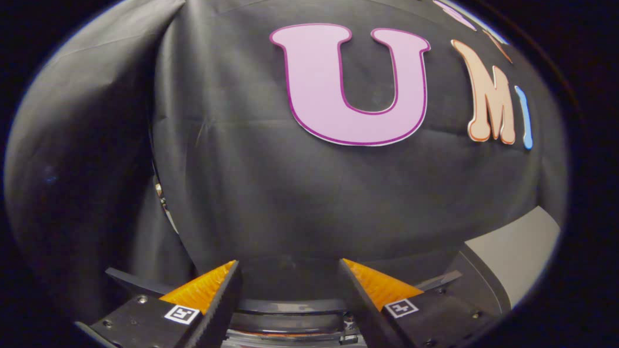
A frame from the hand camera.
Under 21 cm from the camera, point [225, 59]?

no

Between point [324, 198] and point [275, 265], what's the distance? In centimeters, please. A rough figure will do. Leave out the unit.

23

Distance, point [388, 313] to the black cloth wall at [286, 192]? In centimeters, please. A rough figure will do. Leave out the unit.

34

